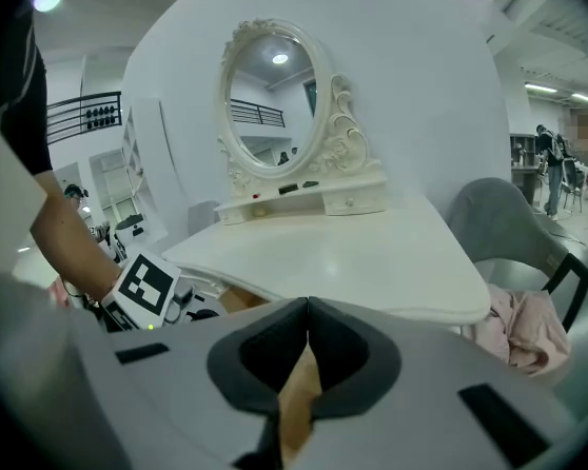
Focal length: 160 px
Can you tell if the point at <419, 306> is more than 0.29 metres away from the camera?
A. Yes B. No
B. No

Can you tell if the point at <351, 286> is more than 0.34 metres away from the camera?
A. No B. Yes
A. No

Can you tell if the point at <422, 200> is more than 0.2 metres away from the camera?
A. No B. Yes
B. Yes

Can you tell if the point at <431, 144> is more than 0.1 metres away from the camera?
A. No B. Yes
B. Yes

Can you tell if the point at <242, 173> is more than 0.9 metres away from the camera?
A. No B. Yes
A. No

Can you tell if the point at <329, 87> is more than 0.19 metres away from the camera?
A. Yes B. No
A. Yes

